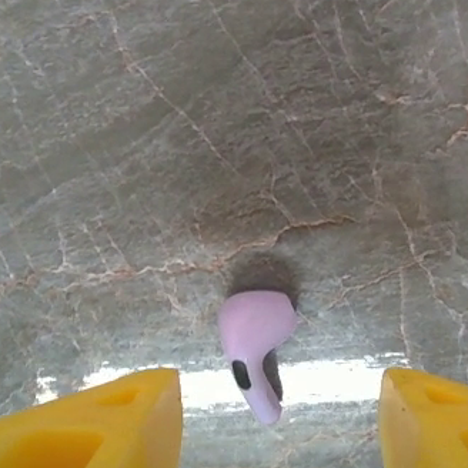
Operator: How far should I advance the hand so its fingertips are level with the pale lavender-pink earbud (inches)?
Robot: Approximately 0.9 inches.
